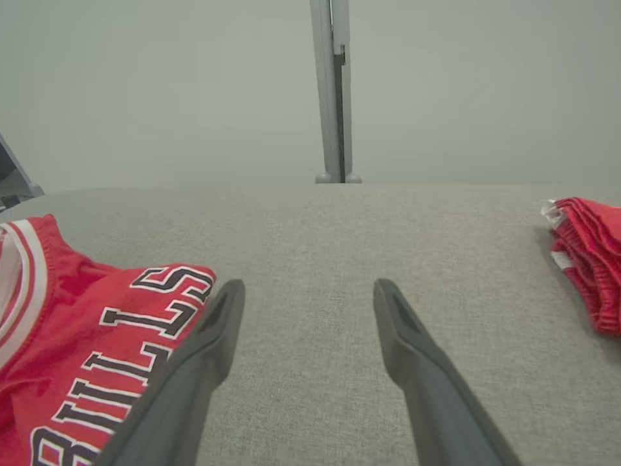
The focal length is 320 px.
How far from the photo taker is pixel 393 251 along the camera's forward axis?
0.999 feet

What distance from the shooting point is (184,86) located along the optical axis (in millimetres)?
765

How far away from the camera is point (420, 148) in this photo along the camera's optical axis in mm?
716

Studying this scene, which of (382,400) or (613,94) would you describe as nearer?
(382,400)

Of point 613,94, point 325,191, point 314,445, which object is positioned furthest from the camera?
point 613,94

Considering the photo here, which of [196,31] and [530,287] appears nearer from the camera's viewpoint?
[530,287]

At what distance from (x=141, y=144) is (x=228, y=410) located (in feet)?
2.846

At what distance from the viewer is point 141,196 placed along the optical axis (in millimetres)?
504

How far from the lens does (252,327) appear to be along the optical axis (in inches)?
9.56

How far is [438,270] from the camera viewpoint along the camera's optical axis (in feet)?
0.903

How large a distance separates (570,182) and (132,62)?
1009 millimetres

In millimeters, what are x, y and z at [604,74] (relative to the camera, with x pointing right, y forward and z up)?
(511, 565, 275)

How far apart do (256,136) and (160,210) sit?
16.42 inches

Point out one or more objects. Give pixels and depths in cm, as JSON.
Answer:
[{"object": "garment", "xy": [57, 343], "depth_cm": 20.5}]

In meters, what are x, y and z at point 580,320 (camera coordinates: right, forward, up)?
(0.193, 0.223, -0.062)

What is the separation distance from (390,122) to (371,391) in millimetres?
621

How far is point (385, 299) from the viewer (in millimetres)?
94

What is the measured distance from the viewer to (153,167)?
0.911 meters
